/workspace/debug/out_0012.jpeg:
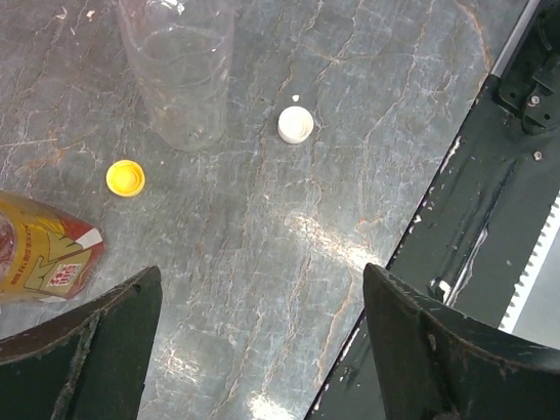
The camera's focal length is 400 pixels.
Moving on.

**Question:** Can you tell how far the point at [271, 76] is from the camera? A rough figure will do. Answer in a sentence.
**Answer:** From where the picture was taken, the point at [271, 76] is about 38 cm away.

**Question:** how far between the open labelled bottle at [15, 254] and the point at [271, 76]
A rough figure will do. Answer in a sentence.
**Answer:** The real-world distance between the open labelled bottle at [15, 254] and the point at [271, 76] is approximately 27 cm.

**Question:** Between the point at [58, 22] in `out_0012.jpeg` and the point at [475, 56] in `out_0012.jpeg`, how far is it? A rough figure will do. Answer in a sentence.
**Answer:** distance from the point at [475, 56] in `out_0012.jpeg` to the point at [58, 22] in `out_0012.jpeg` is roughly 40 cm

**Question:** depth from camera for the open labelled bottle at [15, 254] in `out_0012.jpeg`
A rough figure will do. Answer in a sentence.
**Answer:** The estimated depth of the open labelled bottle at [15, 254] in `out_0012.jpeg` from the camera is 19 cm.

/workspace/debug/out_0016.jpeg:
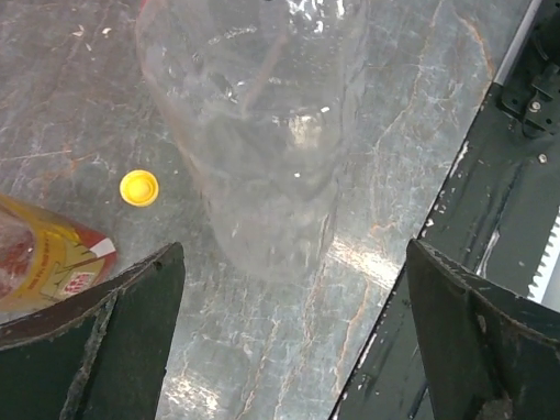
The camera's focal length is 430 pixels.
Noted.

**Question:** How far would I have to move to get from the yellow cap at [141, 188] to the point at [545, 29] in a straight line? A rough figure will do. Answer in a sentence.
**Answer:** The actual distance between the yellow cap at [141, 188] and the point at [545, 29] is close to 43 cm.

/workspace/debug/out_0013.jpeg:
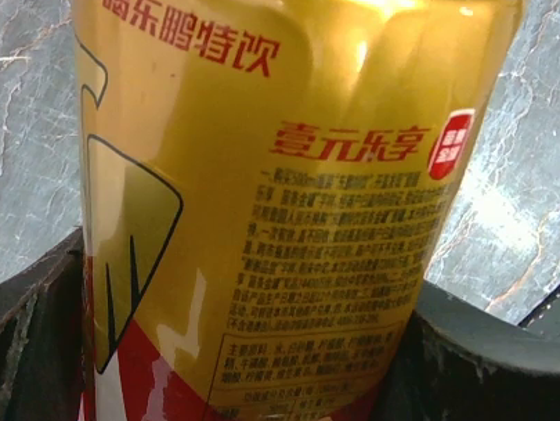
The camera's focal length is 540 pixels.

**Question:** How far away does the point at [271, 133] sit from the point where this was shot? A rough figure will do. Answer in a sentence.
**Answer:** The distance between the lens and the point at [271, 133] is 6 cm.

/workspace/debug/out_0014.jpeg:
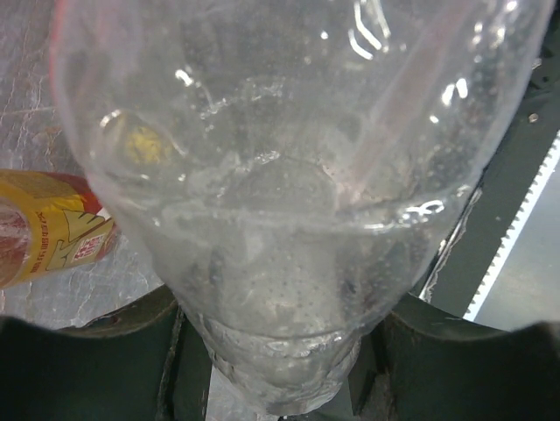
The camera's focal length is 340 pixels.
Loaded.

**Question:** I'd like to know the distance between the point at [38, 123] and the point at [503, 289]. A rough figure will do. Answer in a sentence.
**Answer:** The distance of the point at [38, 123] from the point at [503, 289] is about 47 cm.

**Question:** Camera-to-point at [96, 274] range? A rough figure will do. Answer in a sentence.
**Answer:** Relative to the camera, the point at [96, 274] sits at a depth of 30 cm.

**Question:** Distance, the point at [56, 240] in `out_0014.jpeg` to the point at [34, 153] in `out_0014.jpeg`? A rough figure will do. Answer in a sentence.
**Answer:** The vector from the point at [56, 240] in `out_0014.jpeg` to the point at [34, 153] in `out_0014.jpeg` has a length of 15 cm.

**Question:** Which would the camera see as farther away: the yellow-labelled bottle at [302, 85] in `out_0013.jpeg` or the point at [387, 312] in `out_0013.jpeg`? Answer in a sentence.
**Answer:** Comparing how far the yellow-labelled bottle at [302, 85] in `out_0013.jpeg` and the point at [387, 312] in `out_0013.jpeg` are from the camera, the farther is the point at [387, 312] in `out_0013.jpeg`.

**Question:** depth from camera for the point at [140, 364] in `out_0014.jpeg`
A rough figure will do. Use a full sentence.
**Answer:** The distance from the camera to the point at [140, 364] in `out_0014.jpeg` comes out to 6 cm.

